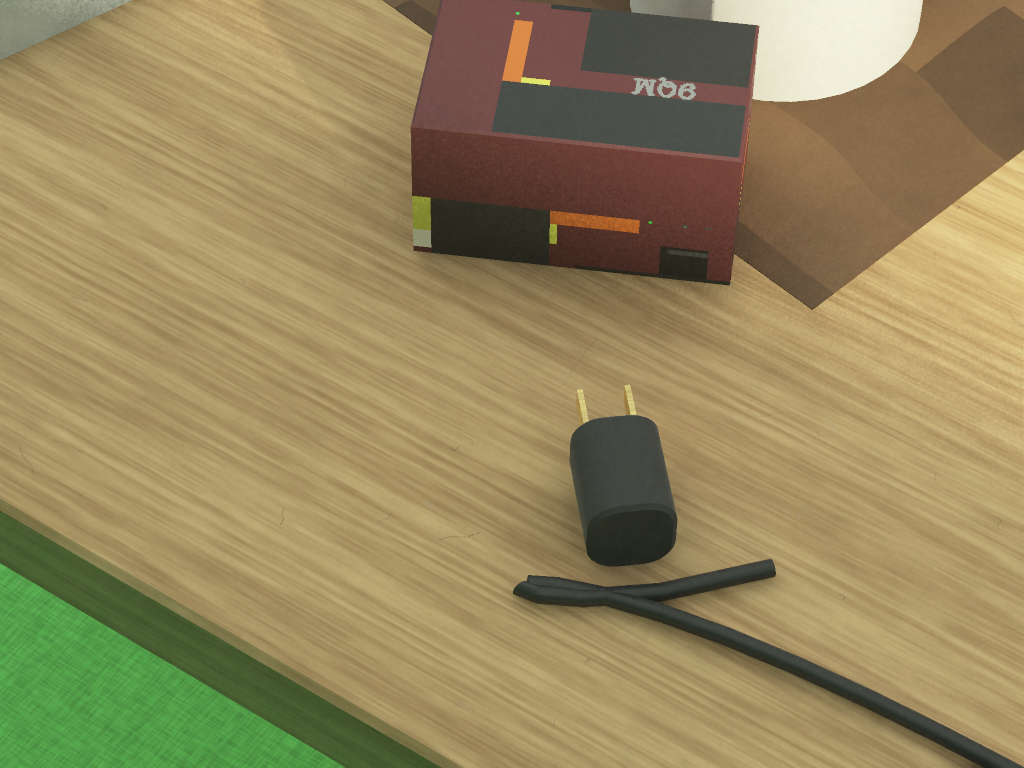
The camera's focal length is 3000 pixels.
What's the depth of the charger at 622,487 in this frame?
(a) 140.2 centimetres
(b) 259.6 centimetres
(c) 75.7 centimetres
c

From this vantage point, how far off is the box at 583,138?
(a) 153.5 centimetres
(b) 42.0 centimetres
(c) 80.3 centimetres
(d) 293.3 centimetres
c

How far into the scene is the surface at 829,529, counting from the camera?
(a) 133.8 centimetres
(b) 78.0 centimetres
b

